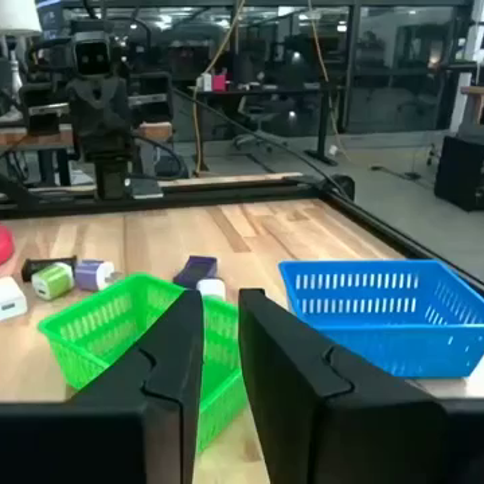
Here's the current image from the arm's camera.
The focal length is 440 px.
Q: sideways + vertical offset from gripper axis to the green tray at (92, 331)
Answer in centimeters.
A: 9.0 centimeters to the left, then 14.5 centimeters down
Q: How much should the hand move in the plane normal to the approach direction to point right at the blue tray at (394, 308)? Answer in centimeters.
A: 18.8 centimeters to the right, then 15.6 centimeters down
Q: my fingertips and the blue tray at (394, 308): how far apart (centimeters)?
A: Approx. 36.7 centimeters
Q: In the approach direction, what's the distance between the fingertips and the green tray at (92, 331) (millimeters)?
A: Approx. 217 millimeters
